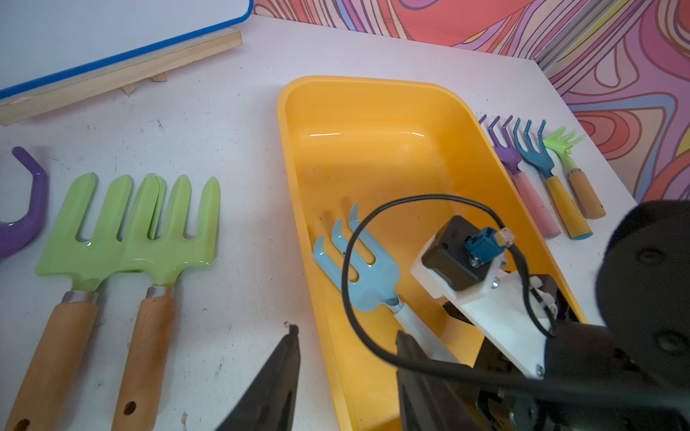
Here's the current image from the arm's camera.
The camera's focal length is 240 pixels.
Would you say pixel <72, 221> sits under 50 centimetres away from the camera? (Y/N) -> Y
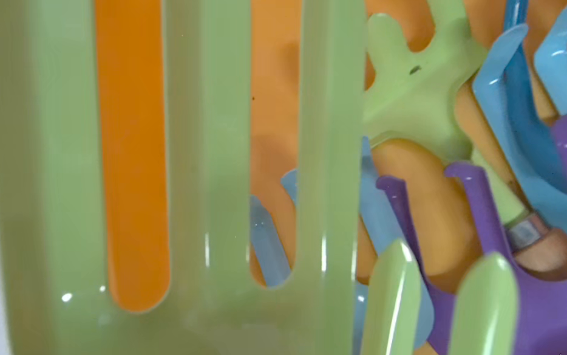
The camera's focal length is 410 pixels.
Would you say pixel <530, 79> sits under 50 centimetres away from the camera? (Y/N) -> Y
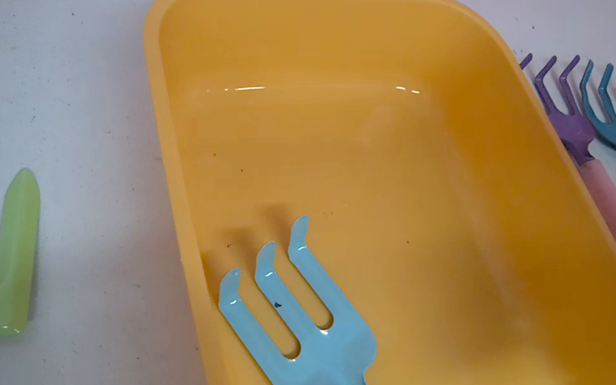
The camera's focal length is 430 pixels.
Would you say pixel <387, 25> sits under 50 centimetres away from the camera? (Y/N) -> Y
